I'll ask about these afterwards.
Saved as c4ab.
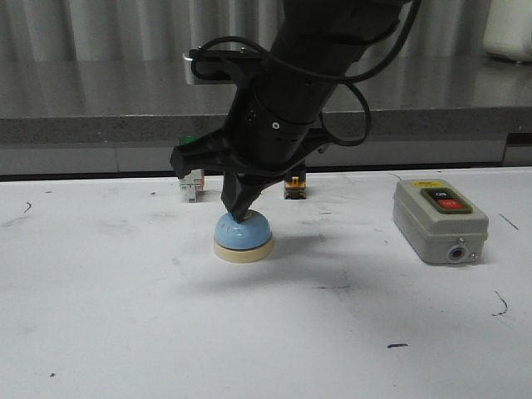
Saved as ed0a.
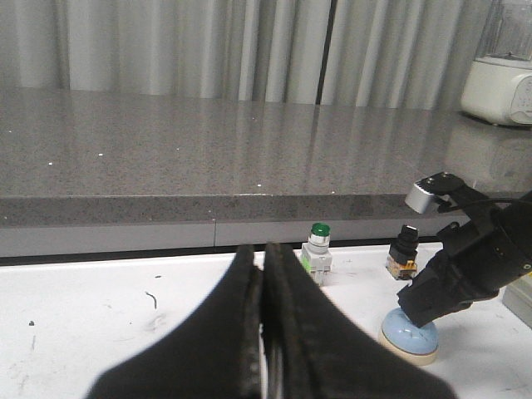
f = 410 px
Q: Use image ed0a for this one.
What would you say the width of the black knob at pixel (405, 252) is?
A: approx. 1.5 inches
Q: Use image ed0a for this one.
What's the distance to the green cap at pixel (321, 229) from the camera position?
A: approx. 20.6 inches
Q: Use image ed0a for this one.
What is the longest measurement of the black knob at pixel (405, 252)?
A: approx. 3.0 inches
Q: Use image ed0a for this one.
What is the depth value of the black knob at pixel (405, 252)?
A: approx. 22.2 inches
